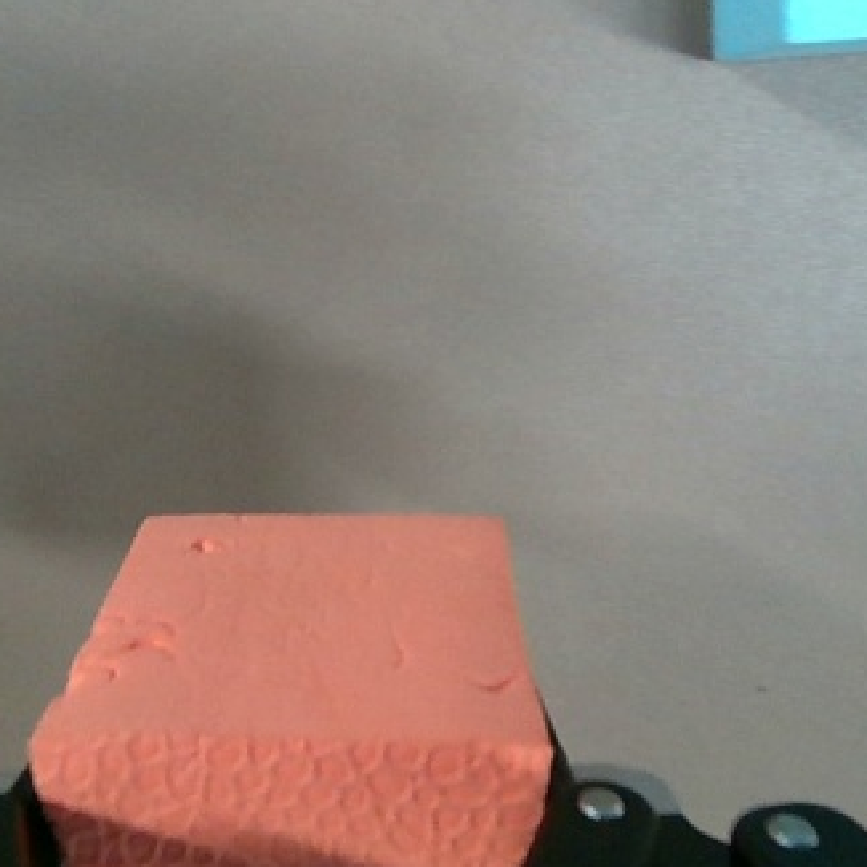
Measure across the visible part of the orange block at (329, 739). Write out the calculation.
Physical span ≈ 5.9 cm
Edge pixels: (33, 739), (549, 739)
Span in the image = 549 − 33 = 516 px
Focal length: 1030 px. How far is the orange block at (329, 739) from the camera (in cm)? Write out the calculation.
Depth = focal length × physical span / span in the image = 1030 × 5.9 / 516 = 11.8 cm
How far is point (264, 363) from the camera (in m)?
0.270
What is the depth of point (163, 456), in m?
0.277
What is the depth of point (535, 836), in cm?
11.2
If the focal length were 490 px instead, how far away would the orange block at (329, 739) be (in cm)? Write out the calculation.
Depth = focal length × physical span / span in the image = 490 × 5.9 / 516 = 5.6 cm
